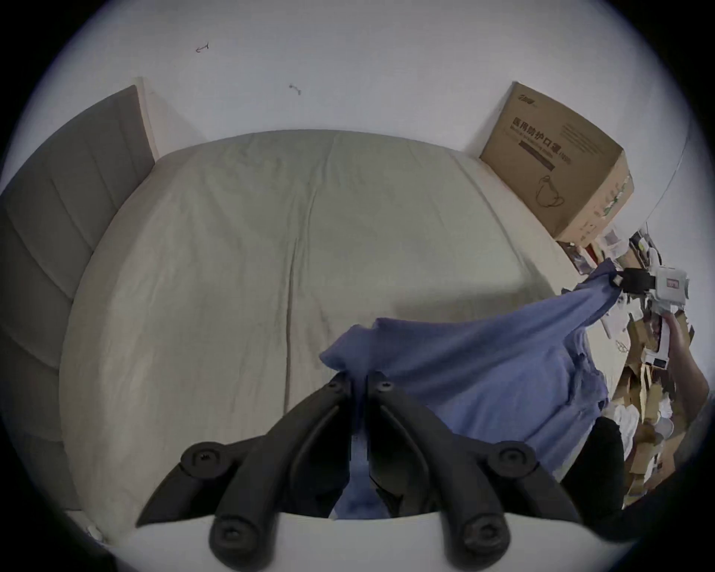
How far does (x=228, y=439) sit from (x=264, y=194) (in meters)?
0.419

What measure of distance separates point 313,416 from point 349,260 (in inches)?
10.55

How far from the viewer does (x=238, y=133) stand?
576mm

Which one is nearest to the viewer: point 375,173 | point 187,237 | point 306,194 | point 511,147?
point 187,237

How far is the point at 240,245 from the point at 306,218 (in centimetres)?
12.5

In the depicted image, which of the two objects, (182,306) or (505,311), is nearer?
(182,306)

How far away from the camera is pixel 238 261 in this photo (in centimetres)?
28.6

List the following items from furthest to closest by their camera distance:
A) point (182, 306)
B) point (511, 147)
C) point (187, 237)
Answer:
point (511, 147), point (187, 237), point (182, 306)

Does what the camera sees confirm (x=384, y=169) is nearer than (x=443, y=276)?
No

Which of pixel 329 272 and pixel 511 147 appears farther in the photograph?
pixel 511 147

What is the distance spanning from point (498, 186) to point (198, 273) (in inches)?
38.63

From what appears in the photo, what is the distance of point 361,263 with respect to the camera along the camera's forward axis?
320 millimetres

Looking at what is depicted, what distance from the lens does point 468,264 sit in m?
0.365

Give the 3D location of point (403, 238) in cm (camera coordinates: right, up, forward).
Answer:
(8.2, 8.7, 36.9)

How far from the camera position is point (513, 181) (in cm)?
71.8

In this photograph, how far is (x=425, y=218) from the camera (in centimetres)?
41.7

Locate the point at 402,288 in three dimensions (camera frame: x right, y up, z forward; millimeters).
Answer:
(65, -2, 309)

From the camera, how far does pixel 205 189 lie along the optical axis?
0.373m

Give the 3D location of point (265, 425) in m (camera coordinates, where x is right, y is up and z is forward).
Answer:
(-0.099, -0.150, 0.183)

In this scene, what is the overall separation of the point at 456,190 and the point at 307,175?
0.414 meters

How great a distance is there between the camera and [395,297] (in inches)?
11.71

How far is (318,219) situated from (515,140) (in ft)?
3.280

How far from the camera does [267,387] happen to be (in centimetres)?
20.6
